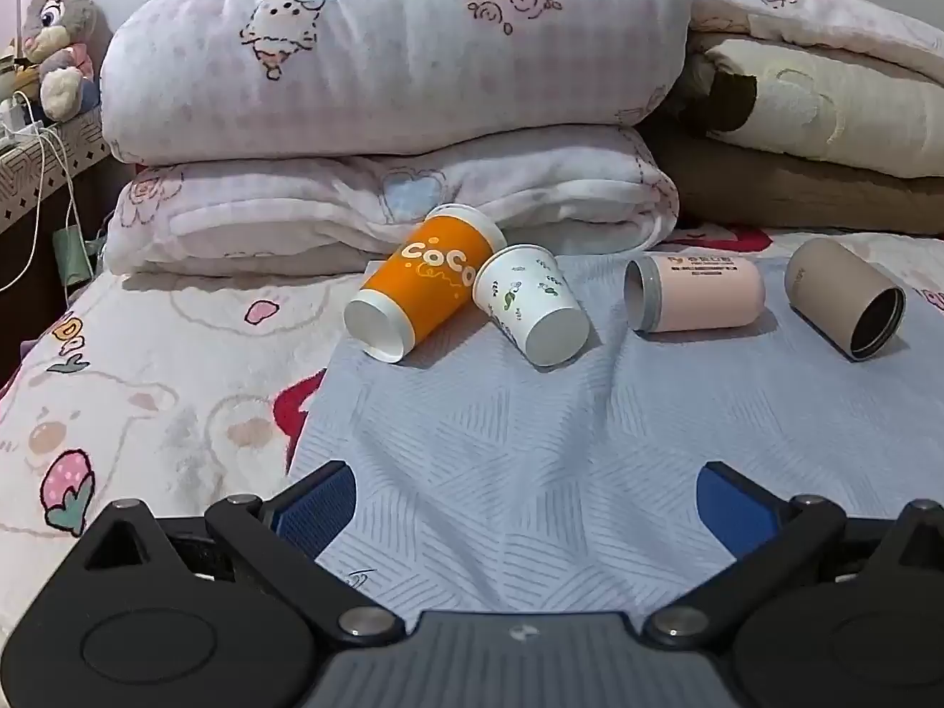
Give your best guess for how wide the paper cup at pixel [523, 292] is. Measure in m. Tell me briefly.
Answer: Probably around 0.058 m.
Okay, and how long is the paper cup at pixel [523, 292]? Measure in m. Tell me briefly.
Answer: 0.097 m, roughly.
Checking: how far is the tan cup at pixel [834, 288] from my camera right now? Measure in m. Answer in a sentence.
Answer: The tan cup at pixel [834, 288] sits about 0.389 m away.
